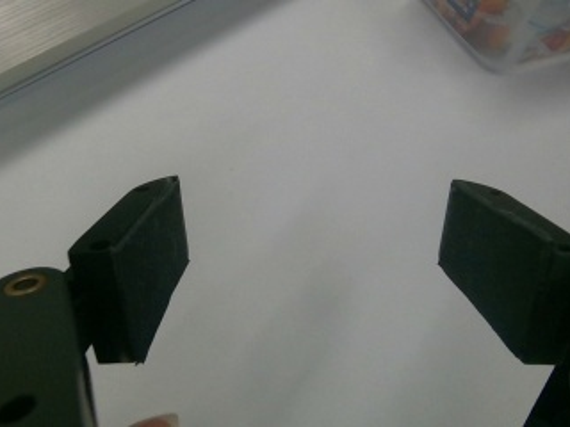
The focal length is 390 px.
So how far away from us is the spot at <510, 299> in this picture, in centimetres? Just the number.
8.3

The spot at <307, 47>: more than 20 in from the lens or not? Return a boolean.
false

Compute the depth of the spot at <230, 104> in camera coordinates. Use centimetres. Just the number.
23.6

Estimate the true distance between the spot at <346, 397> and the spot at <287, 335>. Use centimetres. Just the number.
3.4

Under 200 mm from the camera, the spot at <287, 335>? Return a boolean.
true

